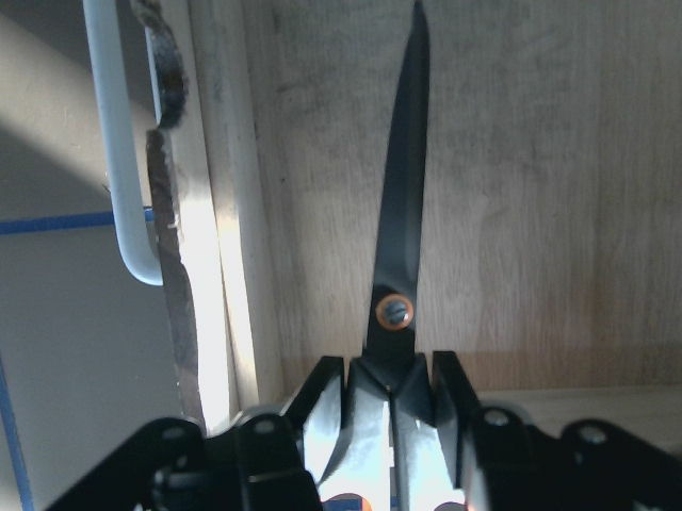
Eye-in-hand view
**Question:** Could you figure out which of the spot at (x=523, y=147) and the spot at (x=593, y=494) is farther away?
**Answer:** The spot at (x=523, y=147) is deeper.

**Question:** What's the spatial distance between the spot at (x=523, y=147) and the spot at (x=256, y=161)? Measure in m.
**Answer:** ~0.122 m

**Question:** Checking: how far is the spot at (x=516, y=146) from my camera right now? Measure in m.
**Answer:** 0.221 m from the camera.

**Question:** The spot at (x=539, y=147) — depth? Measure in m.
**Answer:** Estimated at 0.220 m.

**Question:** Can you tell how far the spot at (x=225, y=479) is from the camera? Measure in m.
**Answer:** 0.101 m, roughly.

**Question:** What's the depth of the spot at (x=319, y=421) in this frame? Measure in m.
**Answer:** Approximately 0.119 m.

